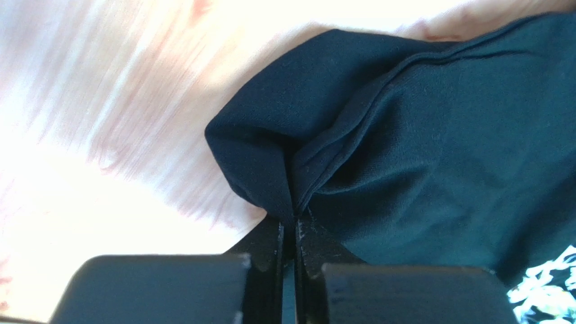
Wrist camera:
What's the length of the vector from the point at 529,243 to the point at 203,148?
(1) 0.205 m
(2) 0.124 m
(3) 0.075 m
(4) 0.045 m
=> 1
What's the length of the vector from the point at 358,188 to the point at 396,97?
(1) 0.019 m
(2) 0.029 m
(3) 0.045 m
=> 3
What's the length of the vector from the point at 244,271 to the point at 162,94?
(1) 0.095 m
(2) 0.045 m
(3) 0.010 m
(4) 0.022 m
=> 1
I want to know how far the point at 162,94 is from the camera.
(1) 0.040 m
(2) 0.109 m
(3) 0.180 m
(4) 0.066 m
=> 2
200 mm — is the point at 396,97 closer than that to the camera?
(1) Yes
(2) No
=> 1
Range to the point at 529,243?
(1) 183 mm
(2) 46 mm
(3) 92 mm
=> 1
